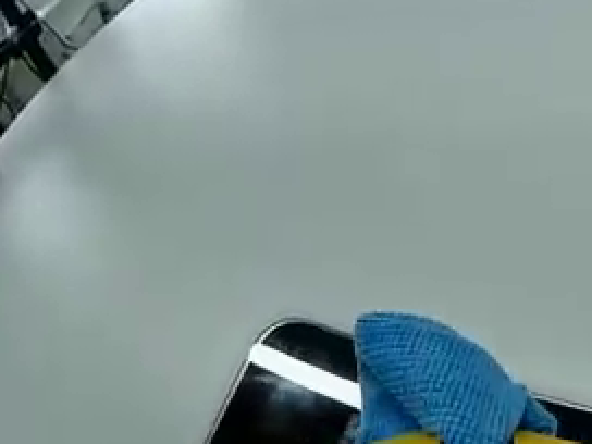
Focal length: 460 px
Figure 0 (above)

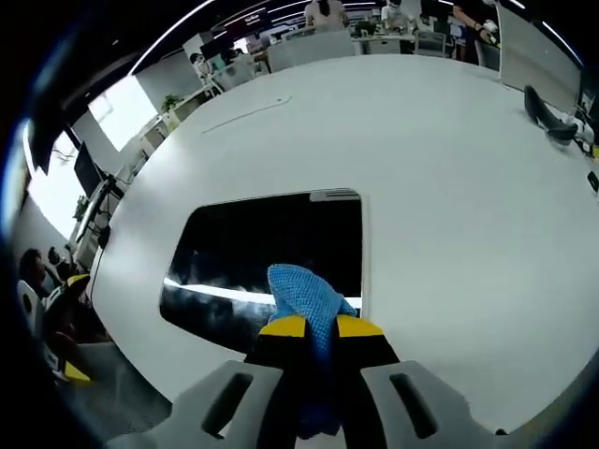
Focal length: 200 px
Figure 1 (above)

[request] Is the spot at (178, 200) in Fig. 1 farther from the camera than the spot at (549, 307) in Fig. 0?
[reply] yep
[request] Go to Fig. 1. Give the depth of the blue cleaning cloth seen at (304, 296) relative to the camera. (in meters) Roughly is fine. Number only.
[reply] 0.10
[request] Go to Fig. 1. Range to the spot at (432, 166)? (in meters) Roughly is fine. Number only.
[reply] 0.18
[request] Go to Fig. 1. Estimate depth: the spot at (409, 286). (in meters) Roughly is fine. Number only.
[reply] 0.13
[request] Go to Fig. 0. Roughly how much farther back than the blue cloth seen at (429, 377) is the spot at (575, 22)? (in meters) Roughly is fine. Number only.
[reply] 0.13
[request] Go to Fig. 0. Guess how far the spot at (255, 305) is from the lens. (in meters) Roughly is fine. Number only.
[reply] 0.20
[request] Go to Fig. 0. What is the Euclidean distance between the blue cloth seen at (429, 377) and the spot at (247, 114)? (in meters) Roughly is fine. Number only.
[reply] 0.23
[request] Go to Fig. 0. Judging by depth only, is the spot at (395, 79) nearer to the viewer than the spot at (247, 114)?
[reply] yep
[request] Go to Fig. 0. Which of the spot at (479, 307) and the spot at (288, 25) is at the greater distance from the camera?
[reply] spot at (288, 25)
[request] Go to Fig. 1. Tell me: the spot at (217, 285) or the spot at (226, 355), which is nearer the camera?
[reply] spot at (226, 355)
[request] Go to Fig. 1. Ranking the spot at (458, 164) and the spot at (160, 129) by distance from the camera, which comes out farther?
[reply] spot at (160, 129)
